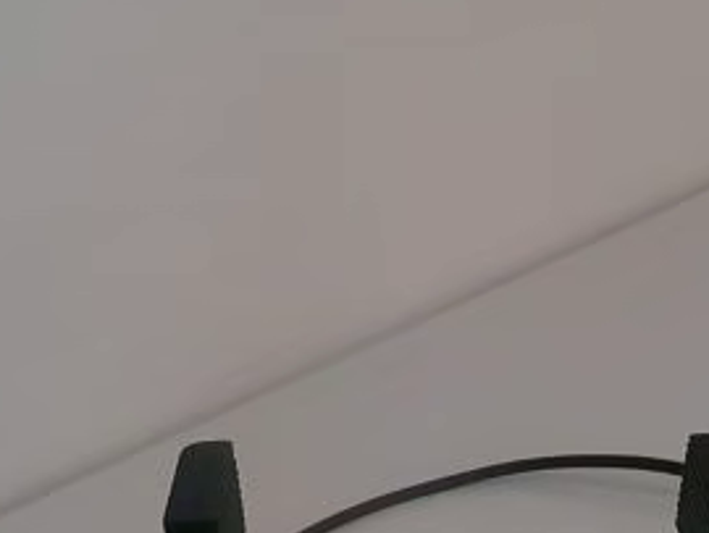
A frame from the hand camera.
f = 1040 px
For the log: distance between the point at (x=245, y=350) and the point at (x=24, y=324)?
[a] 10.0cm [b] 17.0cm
a
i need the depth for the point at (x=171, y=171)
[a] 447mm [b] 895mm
a
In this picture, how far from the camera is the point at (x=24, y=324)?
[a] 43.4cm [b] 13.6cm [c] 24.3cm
a
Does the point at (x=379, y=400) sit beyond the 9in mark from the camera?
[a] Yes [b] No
a
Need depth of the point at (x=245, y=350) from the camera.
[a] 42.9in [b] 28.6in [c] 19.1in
c
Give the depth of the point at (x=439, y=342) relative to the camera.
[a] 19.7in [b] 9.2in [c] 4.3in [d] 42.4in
a
